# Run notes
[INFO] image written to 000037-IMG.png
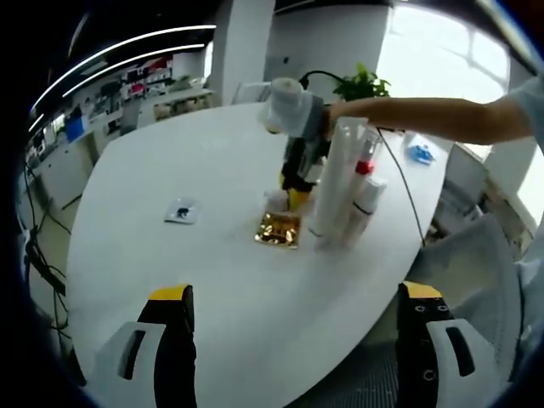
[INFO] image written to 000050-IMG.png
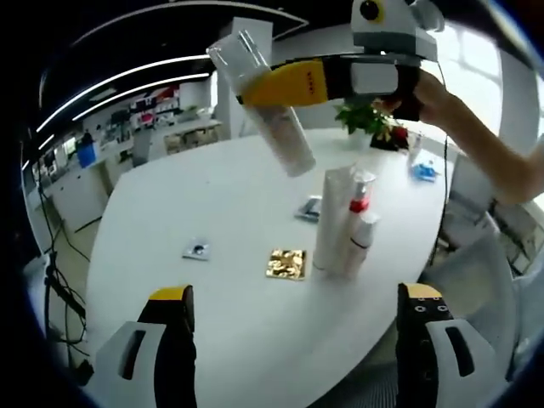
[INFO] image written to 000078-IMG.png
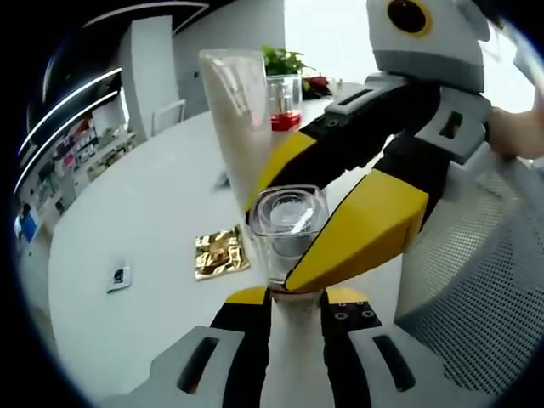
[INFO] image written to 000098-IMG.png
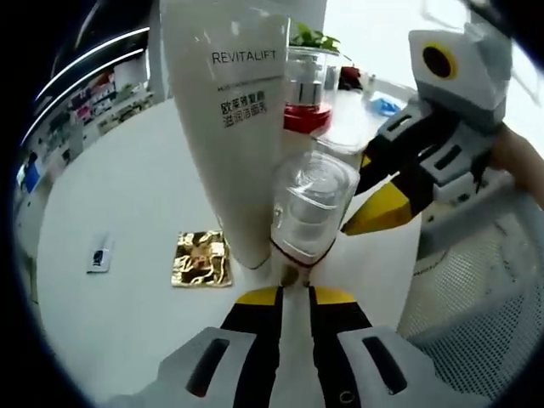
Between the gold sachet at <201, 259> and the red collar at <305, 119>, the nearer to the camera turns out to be the red collar.
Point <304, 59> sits 6.6cm from the camera.
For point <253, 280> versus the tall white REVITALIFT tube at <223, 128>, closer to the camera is the tall white REVITALIFT tube at <223, 128>.
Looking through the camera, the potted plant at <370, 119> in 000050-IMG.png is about 83.1cm away.
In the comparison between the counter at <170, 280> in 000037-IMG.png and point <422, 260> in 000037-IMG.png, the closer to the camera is the counter at <170, 280> in 000037-IMG.png.
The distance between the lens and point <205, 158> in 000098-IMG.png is 5.5cm.
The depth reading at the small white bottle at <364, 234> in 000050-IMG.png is 22.0cm.
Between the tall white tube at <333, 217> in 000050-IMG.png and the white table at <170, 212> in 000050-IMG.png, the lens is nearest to the tall white tube.
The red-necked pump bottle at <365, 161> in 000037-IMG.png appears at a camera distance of 20.3cm.
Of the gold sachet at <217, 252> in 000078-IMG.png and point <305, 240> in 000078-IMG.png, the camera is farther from the gold sachet at <217, 252> in 000078-IMG.png.
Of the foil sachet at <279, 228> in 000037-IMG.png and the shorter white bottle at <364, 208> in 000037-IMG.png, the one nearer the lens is the shorter white bottle.
